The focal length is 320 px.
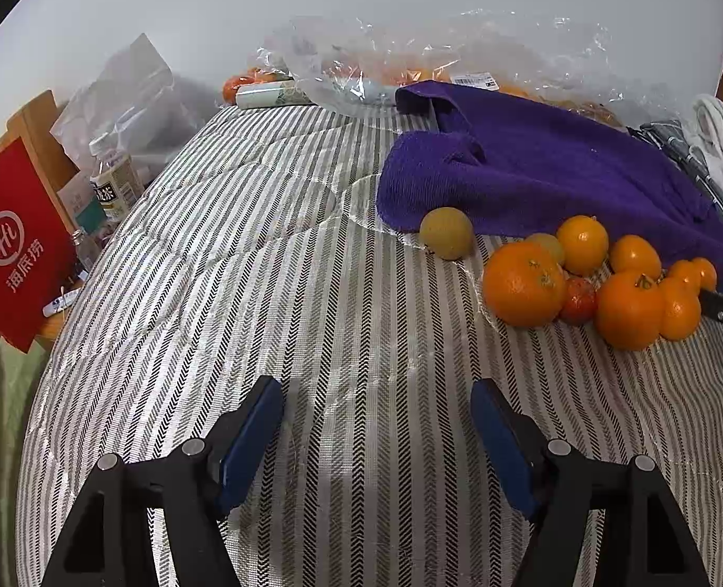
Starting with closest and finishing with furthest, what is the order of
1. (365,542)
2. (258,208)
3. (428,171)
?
(365,542)
(428,171)
(258,208)

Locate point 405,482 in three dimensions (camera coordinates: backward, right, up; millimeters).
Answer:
(-97, 15, -65)

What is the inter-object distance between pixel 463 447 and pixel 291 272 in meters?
0.11

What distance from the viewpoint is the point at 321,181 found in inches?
8.56

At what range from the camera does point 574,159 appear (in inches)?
9.90

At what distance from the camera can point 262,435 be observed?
0.09 meters

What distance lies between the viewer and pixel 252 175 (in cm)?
22.5

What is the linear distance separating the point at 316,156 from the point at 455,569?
0.27m

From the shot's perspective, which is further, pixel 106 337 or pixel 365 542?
pixel 106 337

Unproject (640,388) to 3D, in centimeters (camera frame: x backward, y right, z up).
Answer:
(-11.2, 14.0, -4.8)

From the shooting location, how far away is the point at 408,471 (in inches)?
3.94

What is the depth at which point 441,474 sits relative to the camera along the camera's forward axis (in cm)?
9.9

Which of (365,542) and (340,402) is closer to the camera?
(365,542)

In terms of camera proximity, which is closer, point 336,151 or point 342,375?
point 342,375

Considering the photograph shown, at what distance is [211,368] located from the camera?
126mm

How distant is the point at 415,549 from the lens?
0.08 meters

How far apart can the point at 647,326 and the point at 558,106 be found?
1.195 ft

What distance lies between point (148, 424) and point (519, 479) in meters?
0.14

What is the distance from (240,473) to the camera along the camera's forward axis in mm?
73

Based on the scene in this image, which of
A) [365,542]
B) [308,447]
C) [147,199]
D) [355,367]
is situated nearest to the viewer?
[365,542]

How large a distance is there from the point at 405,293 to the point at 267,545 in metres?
0.12

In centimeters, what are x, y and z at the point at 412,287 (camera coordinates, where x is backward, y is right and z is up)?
(-15.4, 2.5, 0.3)

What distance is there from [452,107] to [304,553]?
0.30m
